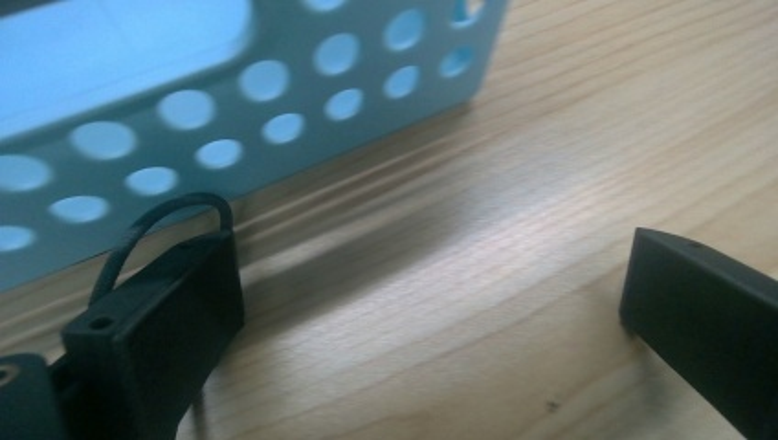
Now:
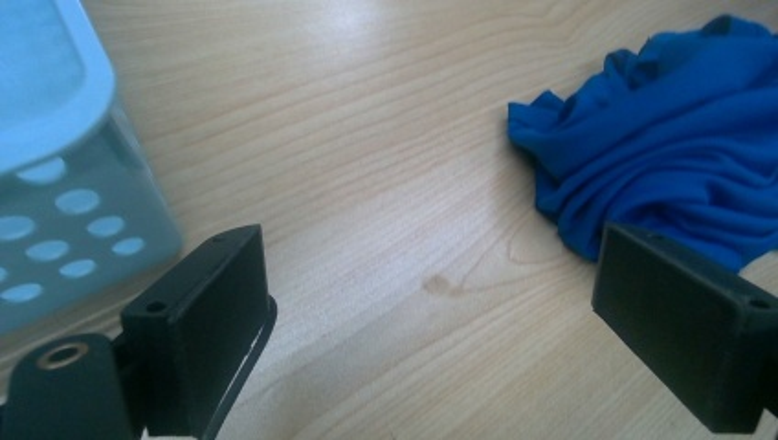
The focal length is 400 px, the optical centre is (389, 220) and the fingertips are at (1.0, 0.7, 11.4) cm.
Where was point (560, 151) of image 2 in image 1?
out of view
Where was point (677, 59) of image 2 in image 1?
out of view
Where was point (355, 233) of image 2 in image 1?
[668, 101]
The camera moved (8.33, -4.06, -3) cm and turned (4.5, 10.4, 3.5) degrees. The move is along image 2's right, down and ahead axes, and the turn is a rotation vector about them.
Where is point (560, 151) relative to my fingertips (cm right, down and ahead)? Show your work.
Same point in image 1: out of view, so can't triangulate
Depth ~ 17.4 cm
Right of the camera = (x - centre x) * depth / focal length = (560 - 389) * 17.4 / 400 = 7.4 cm
Down from the camera = (y - centre y) * depth / focal length = (151 - 220) * 17.4 / 400 = -3.0 cm
From the fingertips = (right, down, depth) - fingertips = (7.4, -3.0, 17.4) - (1.0, 0.7, 11.4) = (6.4, -3.7, 6.0) cm
Between the fingers? no
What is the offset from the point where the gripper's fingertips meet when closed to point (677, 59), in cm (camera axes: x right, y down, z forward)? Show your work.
Same point in image 1: out of view, so can't triangulate
Depth ~ 16.7 cm
Right of the camera ~ 12.2 cm
Down from the camera ~ -6.8 cm
From the fingertips = (right, down, depth) - fingertips = (12.2, -6.8, 16.7) - (1.0, 0.7, 11.4) = (11.2, -7.5, 5.3) cm
Between the fingers? no
